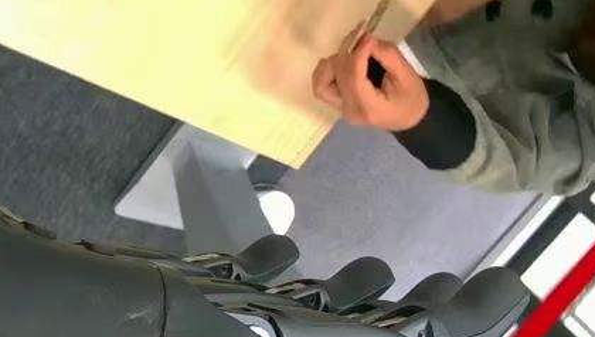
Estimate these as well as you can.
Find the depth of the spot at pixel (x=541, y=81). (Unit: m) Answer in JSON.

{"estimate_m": 0.781}

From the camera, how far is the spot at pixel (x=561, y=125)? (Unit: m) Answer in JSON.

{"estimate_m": 0.732}

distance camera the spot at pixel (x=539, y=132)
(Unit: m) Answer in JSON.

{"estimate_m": 0.733}

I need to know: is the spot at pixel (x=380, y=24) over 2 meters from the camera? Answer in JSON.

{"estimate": false}

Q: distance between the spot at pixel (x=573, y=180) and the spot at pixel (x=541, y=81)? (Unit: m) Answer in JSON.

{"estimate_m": 0.133}

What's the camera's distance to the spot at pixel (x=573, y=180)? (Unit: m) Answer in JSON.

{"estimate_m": 0.750}

